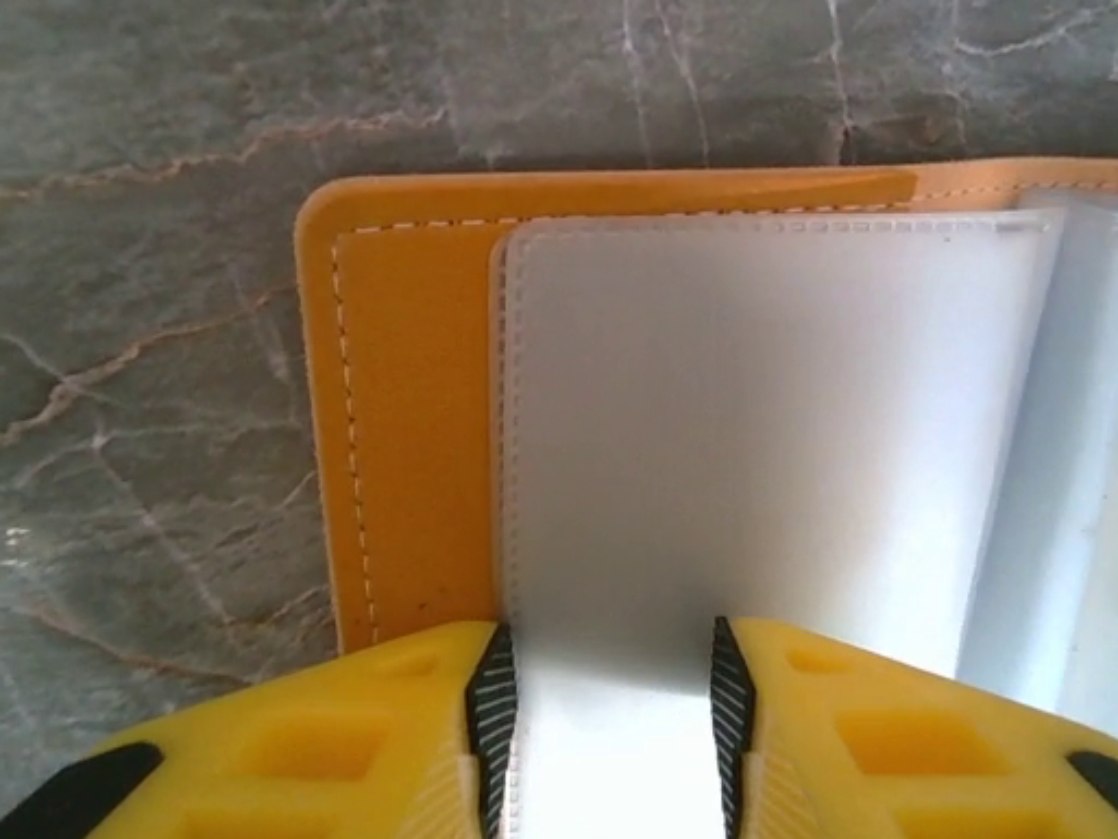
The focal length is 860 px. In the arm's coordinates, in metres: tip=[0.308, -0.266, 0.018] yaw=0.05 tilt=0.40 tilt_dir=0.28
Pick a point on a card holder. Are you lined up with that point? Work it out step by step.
Card holder: pixel (757, 412)
Going straight down, the gripper lands at: (610, 657)
Gap right in the picture ≈ 0.015 m
Gap up in the picture ≈ 0.028 m
Picture right, in the arm's axes = (cos(yaw), sin(yaw)) = (cos(0.05), sin(0.05)) = (0.999, 0.050)
Picture up, in the arm's axes = (-sin(yaw), cos(yaw)) = (-0.050, 0.999)
Move = gap right × picture right + gap up × picture up = 0.015 × (0.999, 0.050) + 0.028 × (-0.050, 0.999) = (0.014, 0.029) m
Goal = tip + move = (0.308, -0.266) + (0.014, 0.029) = (0.322, -0.237) m
Distance to move = √(0.014² + 0.029²) = 0.032 m
Lined up (within 0.02 m)? 0.032 ≥ 0.02, so no
